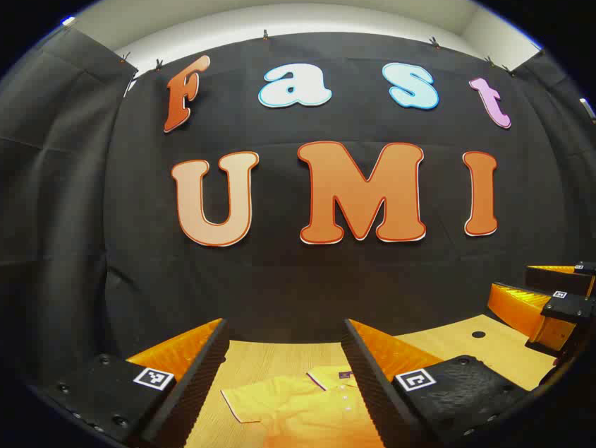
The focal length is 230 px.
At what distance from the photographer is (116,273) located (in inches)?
23.21

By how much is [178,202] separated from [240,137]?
294 millimetres

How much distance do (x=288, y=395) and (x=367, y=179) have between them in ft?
2.198

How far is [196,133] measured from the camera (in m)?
0.625

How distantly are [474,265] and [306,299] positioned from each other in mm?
565

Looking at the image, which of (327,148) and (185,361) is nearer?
(185,361)

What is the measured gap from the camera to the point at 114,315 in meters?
0.569

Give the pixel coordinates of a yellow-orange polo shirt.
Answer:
(303, 419)

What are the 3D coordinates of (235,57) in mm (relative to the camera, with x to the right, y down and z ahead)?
(-230, -745, 631)

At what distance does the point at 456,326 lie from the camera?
22.56 inches

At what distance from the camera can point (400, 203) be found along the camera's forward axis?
59.6cm

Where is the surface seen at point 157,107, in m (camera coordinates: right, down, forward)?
(-0.520, -0.506, 0.620)

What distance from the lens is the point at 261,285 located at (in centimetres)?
63.6

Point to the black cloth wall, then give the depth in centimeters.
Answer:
(293, 278), 63.9 centimeters

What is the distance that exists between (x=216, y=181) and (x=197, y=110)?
31.3 centimetres

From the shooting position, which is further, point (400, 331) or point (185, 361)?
point (400, 331)

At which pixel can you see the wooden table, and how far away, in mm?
[271,359], 559 mm

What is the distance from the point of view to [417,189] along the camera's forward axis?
0.587 meters

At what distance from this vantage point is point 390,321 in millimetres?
637

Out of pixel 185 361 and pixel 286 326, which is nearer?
pixel 185 361
